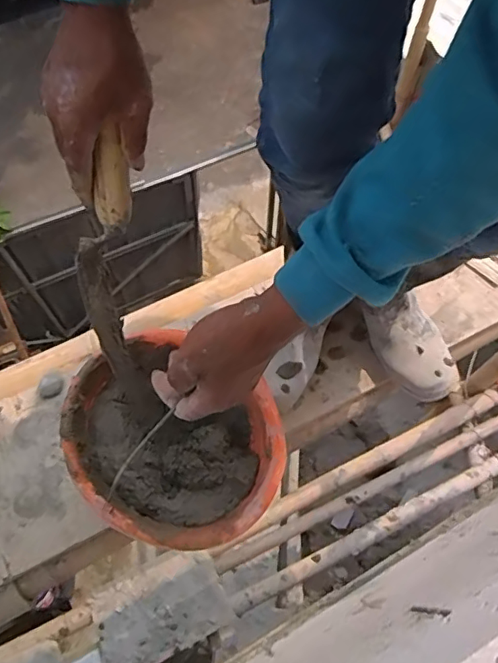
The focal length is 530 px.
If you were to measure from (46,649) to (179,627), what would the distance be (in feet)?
1.667

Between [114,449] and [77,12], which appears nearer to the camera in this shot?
[77,12]

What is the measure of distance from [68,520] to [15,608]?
0.129 metres

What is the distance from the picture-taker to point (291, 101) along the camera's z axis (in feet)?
1.253

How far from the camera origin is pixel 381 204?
1.046 feet

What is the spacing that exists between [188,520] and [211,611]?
1785mm

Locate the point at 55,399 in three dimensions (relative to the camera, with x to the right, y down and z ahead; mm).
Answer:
(-284, 99, 771)

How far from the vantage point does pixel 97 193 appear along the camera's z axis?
45.5 centimetres

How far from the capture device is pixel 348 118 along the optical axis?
15.07 inches

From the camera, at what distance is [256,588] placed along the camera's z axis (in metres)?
2.160

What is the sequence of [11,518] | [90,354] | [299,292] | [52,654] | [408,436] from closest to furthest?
[299,292] → [11,518] → [90,354] → [52,654] → [408,436]

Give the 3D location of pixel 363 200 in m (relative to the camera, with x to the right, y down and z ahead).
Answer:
(0.071, -0.082, 0.330)

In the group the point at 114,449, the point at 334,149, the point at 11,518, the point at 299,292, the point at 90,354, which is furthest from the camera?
the point at 90,354

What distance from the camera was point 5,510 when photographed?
2.256ft

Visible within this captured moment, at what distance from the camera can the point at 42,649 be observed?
200.4cm

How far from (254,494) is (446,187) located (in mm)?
399

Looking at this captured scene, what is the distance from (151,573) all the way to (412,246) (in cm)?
217.1

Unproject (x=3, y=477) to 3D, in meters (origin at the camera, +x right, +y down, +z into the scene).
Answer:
(-0.334, 0.198, 0.716)

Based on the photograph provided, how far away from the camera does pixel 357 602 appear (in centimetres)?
128.3

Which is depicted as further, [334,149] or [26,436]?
[26,436]

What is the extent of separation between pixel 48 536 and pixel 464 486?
2.067 meters

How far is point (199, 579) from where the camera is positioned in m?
2.205

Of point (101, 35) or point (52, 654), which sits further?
point (52, 654)
